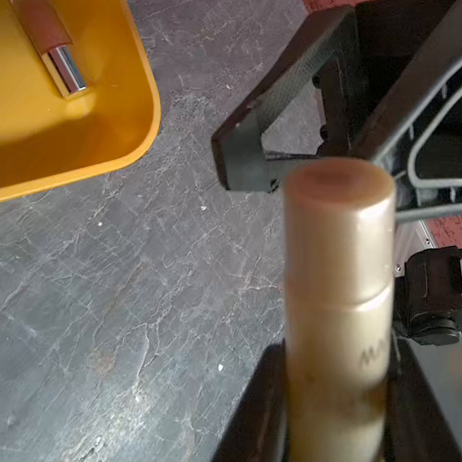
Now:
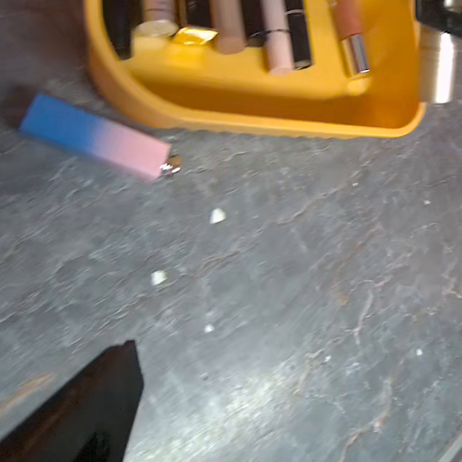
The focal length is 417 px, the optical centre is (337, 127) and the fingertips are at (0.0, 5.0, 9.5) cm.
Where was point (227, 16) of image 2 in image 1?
out of view
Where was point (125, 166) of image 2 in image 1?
out of view
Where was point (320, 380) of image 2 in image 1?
out of view
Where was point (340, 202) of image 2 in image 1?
[81, 253]
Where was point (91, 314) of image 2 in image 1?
out of view
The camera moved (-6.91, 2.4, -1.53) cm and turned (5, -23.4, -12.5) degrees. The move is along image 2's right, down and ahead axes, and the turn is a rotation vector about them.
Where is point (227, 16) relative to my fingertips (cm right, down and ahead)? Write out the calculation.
Same point in image 1: out of view, so can't triangulate
Depth by eye: about 28.8 cm
Right of the camera: about -7.6 cm
Down from the camera: about -7.2 cm
Offset = (right, down, depth) - fingertips = (-7.6, -7.2, 28.8) - (0.0, 5.0, 9.5) = (-7.6, -12.2, 19.3) cm
Between the fingers? no
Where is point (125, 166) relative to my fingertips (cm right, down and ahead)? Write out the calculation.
Same point in image 1: out of view, so can't triangulate
Depth by eye: about 23.0 cm
Right of the camera: about -11.7 cm
Down from the camera: about 2.0 cm
Offset = (right, down, depth) - fingertips = (-11.7, 2.0, 23.0) - (0.0, 5.0, 9.5) = (-11.7, -3.0, 13.5) cm
Between the fingers? no
